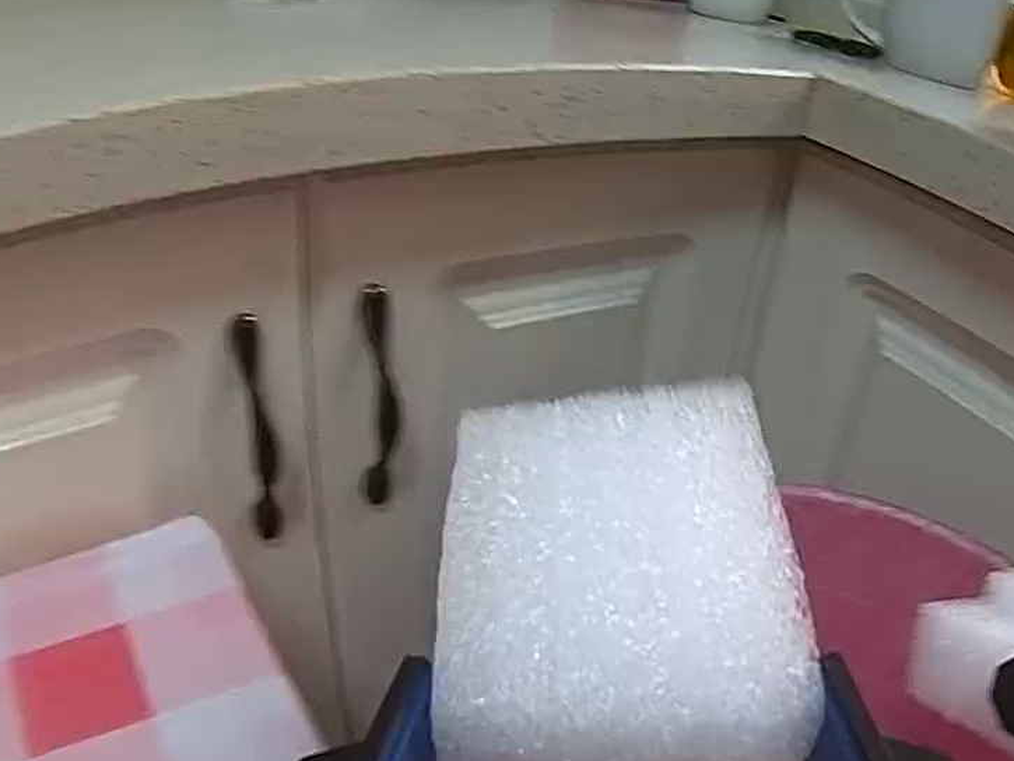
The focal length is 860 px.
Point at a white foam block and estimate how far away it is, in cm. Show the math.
Position in the image: (623, 646)
Edges: (434, 644), (808, 609)
Apparent size = sqrt((808 - 434)**2 + (644 - 609)**2) = 376 px
Physical size ~ 5.3 cm
Distance from the camera = focal length * physical size / apparent size = 860 * 5.3 / 376 = 12.1 cm
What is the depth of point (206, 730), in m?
0.285
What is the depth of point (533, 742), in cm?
10.8
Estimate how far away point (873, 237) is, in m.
0.471
